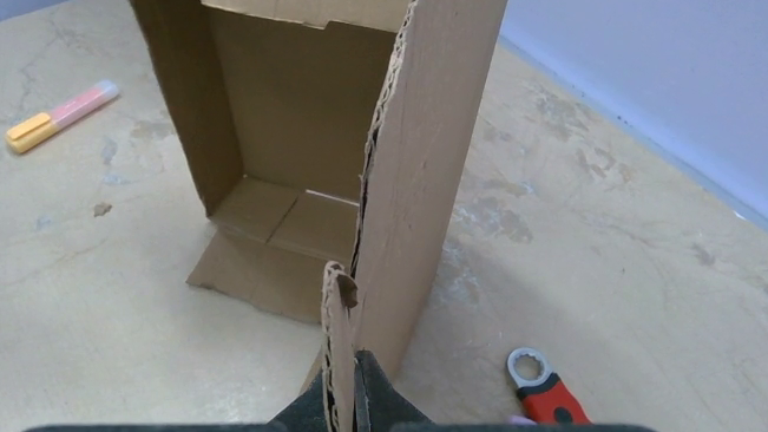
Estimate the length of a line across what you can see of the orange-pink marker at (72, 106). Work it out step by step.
Physical size ≈ 11.7 cm
Endpoints: (10, 145), (112, 83)
Size in pixels = √((112 - 10)² + (145 - 83)²) = 119 px
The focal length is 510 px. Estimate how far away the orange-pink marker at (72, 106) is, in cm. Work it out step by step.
Distance = focal length × physical size / size in pixels = 510 × 11.7 / 119 = 50.1 cm
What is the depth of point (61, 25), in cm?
61.3
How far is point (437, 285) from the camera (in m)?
0.420
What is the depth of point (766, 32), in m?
0.423
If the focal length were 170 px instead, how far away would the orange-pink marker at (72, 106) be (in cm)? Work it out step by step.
Distance = focal length × physical size / size in pixels = 170 × 11.7 / 119 = 16.7 cm
